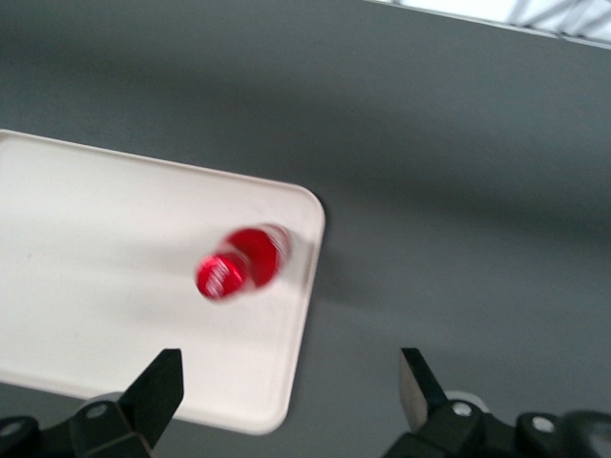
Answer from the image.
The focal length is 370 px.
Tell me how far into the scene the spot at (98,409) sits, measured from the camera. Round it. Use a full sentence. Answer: In this image, the depth of the spot at (98,409) is roughly 10 cm.
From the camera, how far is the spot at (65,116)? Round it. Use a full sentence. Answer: The z-distance from the camera to the spot at (65,116) is 41 cm.
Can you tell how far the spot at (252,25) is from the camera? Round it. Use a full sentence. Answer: The estimated depth of the spot at (252,25) from the camera is 41 cm.
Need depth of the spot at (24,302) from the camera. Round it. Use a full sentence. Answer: The depth of the spot at (24,302) is 41 cm.
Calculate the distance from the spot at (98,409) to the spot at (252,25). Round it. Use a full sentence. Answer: The straight-line distance between the spot at (98,409) and the spot at (252,25) is 42 cm.
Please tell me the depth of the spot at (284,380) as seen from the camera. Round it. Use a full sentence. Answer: From the lens, the spot at (284,380) is about 40 cm away.
